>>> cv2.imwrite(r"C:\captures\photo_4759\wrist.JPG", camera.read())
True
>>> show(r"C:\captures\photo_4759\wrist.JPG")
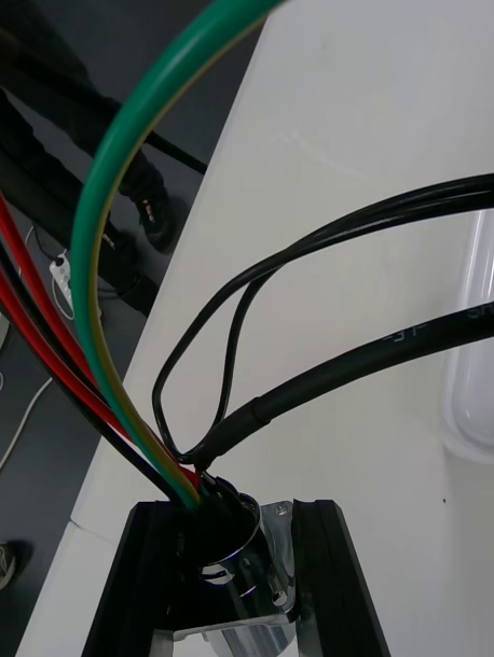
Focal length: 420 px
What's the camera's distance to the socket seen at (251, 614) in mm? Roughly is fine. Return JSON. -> {"estimate_mm": 85}
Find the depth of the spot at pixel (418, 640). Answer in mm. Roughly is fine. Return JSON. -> {"estimate_mm": 232}
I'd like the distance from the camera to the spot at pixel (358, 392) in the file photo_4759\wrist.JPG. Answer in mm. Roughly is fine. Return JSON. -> {"estimate_mm": 289}
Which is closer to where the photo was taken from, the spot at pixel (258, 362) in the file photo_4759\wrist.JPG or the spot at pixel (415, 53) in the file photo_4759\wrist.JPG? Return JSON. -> {"estimate": "spot at pixel (258, 362) in the file photo_4759\\wrist.JPG"}
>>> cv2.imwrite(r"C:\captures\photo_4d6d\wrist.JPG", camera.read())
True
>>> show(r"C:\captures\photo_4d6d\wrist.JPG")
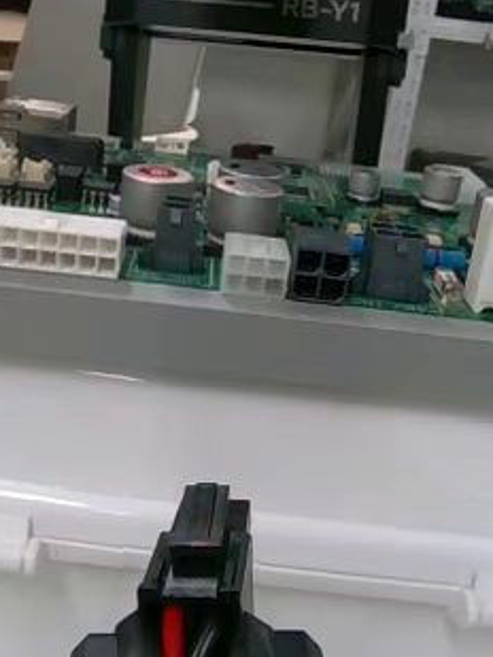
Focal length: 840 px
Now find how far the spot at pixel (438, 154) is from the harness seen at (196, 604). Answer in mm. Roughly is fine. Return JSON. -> {"estimate_mm": 2825}
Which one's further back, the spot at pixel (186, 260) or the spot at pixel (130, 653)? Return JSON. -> {"estimate": "spot at pixel (186, 260)"}
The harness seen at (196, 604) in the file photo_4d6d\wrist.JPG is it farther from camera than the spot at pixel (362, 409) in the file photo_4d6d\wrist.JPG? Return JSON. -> {"estimate": false}
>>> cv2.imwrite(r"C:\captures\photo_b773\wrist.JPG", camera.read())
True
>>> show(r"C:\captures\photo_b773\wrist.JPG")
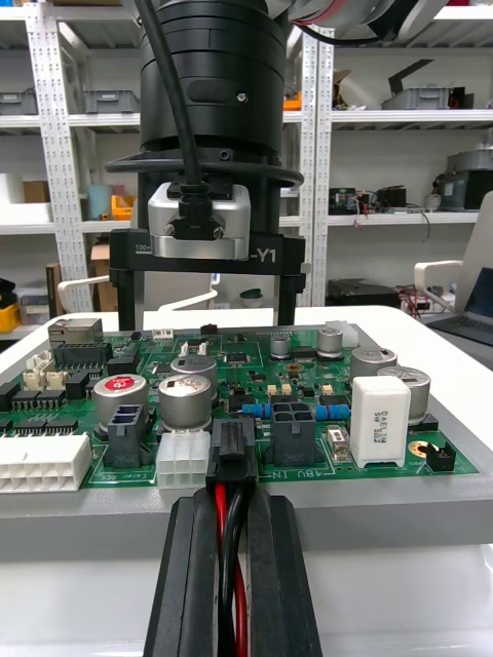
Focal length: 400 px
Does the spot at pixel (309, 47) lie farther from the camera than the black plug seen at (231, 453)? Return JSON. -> {"estimate": true}
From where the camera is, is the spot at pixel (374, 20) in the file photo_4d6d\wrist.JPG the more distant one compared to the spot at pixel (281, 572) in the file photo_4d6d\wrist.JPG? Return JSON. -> {"estimate": true}
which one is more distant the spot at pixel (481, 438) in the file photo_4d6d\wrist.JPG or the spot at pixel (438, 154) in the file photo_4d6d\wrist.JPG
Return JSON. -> {"estimate": "spot at pixel (438, 154) in the file photo_4d6d\\wrist.JPG"}
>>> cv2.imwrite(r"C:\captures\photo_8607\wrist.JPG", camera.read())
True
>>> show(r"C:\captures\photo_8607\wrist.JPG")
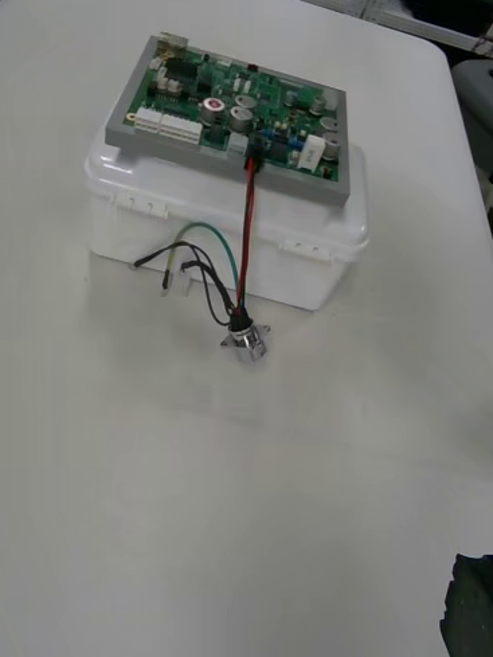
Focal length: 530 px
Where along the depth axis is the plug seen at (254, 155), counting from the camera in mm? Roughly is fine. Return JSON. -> {"estimate_mm": 410}
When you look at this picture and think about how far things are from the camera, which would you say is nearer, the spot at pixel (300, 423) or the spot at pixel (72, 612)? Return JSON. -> {"estimate": "spot at pixel (72, 612)"}
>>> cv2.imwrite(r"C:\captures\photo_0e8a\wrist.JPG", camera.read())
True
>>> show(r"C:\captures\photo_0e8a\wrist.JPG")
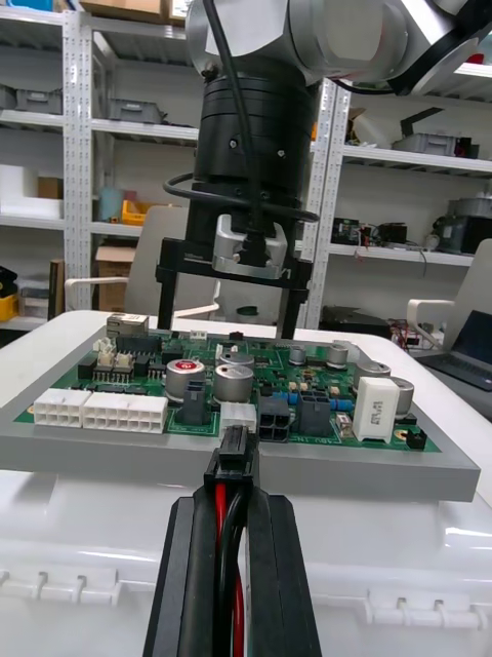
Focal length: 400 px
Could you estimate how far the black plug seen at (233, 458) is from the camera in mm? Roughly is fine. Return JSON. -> {"estimate_mm": 112}
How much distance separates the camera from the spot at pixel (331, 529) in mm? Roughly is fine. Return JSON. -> {"estimate_mm": 164}
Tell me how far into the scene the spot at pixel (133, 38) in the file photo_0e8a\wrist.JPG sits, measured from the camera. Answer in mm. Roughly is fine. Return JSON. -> {"estimate_mm": 2169}
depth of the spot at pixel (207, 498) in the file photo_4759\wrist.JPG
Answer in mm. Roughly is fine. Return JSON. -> {"estimate_mm": 91}
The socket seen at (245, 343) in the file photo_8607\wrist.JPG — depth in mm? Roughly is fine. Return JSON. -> {"estimate_mm": 452}
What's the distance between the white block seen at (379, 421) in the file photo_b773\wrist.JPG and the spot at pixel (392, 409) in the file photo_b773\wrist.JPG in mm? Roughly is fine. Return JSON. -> {"estimate_mm": 5}
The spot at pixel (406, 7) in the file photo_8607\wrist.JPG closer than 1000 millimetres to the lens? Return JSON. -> {"estimate": false}
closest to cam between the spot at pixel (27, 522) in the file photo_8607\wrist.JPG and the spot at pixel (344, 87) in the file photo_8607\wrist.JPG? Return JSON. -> {"estimate": "spot at pixel (27, 522) in the file photo_8607\\wrist.JPG"}
